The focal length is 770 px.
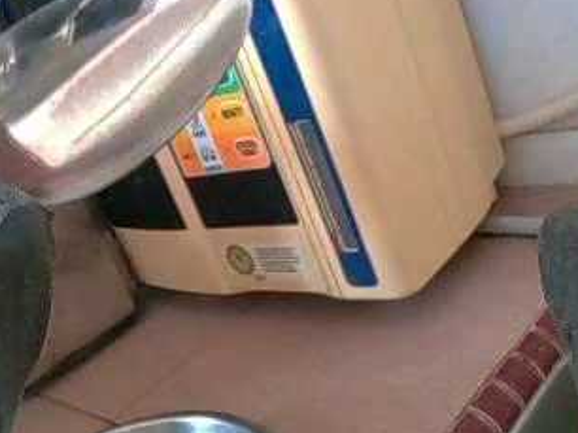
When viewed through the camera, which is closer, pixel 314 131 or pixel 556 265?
pixel 556 265

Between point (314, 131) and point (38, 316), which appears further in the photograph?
point (314, 131)

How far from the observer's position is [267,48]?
1.106 ft

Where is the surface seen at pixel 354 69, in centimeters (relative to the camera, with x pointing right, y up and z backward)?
(2.9, 6.8, -34.3)

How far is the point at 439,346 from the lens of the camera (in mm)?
362

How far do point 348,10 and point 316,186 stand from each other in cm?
8.3

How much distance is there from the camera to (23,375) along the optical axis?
0.089 meters

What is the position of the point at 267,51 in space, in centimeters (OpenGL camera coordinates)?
(-1.0, 7.5, -33.8)

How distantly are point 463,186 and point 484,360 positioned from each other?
0.102 metres

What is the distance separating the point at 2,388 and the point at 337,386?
0.291 metres

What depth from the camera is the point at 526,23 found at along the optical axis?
0.433 m

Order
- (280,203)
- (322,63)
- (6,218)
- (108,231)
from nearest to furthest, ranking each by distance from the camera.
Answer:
1. (6,218)
2. (322,63)
3. (280,203)
4. (108,231)

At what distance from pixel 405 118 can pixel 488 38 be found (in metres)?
0.121

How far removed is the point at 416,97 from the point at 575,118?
12.1 cm

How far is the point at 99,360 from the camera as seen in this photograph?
0.477 m

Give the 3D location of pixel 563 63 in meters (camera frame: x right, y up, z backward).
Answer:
(0.156, 0.087, -0.429)

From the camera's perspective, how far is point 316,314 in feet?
1.413

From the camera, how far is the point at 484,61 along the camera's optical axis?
18.14 inches

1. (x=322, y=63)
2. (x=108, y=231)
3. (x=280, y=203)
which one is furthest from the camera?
(x=108, y=231)

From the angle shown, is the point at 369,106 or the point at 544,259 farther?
the point at 369,106

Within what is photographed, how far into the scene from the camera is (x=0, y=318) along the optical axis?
0.265 ft

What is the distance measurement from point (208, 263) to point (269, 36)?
0.522 ft

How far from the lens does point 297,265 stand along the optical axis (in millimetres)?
394
